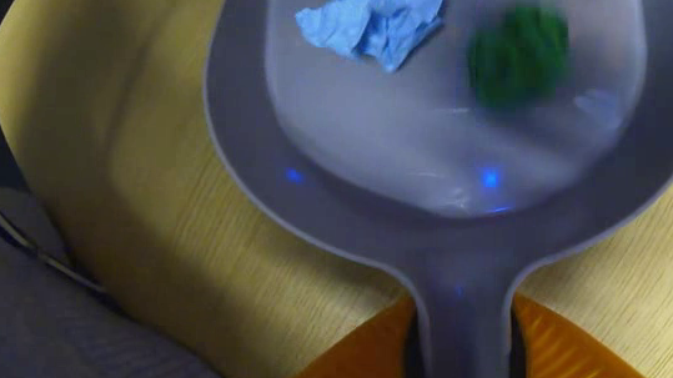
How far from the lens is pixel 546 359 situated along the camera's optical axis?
0.089 metres

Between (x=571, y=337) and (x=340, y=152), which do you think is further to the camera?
(x=340, y=152)

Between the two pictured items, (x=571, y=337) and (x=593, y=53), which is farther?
(x=593, y=53)

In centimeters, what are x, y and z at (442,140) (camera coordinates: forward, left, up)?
(16.1, -4.4, 2.3)

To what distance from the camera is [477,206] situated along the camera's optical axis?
0.518 feet

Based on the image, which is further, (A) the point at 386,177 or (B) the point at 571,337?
(A) the point at 386,177

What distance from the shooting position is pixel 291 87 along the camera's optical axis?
0.178 meters

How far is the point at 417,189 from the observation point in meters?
0.166

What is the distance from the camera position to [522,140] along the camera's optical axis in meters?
0.150

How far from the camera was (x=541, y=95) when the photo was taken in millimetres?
148

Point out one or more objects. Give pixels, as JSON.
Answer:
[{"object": "dustpan", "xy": [656, 92]}, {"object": "crumpled blue paper", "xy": [378, 20]}, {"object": "green wad", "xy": [518, 53]}]

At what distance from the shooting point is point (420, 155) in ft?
0.539

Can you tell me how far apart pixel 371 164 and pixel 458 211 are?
0.043 meters

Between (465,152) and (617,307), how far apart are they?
4.92 inches

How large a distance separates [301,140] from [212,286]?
0.133 m

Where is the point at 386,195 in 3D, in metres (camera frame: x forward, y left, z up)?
(0.170, -0.021, -0.003)

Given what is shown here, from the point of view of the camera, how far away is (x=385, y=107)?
6.57 inches

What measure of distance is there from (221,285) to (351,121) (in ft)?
0.484
